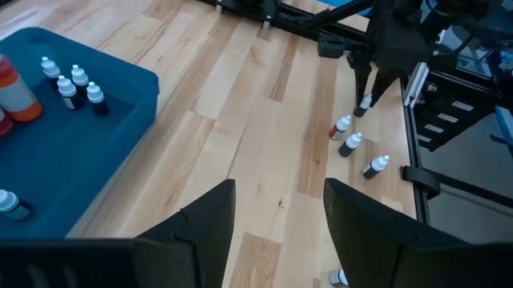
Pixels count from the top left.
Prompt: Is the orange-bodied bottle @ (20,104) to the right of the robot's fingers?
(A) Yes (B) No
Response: B

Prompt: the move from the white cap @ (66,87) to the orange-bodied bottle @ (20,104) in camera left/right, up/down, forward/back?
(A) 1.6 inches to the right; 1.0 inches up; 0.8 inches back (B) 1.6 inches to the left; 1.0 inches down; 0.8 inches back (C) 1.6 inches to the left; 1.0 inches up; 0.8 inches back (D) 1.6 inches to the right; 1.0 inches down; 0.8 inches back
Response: B

